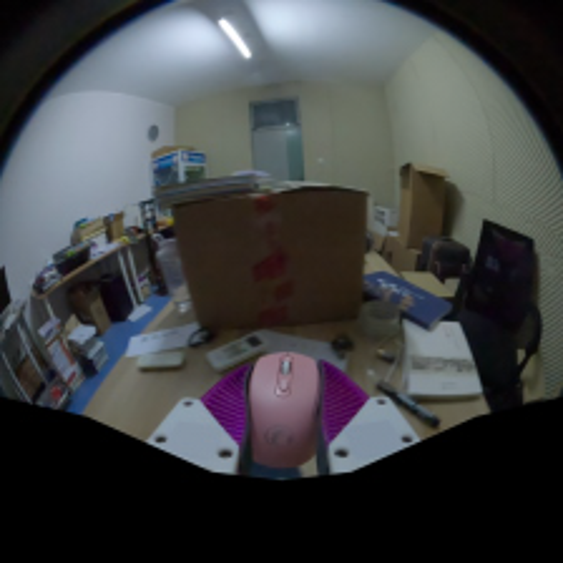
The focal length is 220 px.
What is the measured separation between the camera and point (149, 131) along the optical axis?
2483 mm

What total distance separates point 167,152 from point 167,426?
395.4cm

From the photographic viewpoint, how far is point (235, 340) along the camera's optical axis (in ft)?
1.62

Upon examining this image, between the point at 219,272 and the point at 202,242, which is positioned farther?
the point at 219,272

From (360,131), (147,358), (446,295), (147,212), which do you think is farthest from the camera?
(360,131)

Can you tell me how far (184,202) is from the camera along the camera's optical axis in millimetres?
411

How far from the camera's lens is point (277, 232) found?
0.44 metres

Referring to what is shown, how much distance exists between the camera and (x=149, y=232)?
2.33m

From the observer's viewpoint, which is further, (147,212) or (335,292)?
(147,212)

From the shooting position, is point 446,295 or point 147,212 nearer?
point 446,295

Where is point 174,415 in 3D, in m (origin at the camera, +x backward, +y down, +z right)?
(-0.079, 0.063, -0.050)

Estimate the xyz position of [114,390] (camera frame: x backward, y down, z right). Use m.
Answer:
(-0.320, 0.240, -0.365)

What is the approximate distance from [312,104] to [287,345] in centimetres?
405.1

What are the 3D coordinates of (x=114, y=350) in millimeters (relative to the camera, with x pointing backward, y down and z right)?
(-1417, 609, -1463)

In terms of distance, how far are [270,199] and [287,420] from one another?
389 millimetres

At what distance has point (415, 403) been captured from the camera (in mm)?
270

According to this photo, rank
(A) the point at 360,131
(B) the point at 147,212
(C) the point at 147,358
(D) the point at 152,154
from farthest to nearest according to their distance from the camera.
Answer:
(A) the point at 360,131, (D) the point at 152,154, (B) the point at 147,212, (C) the point at 147,358

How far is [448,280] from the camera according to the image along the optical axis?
4.399ft

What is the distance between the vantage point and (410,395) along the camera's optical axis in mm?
289

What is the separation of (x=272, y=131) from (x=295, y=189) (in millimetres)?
3661

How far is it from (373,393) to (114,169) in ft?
11.19

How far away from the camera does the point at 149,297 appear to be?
2.34 meters

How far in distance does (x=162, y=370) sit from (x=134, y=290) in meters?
2.27
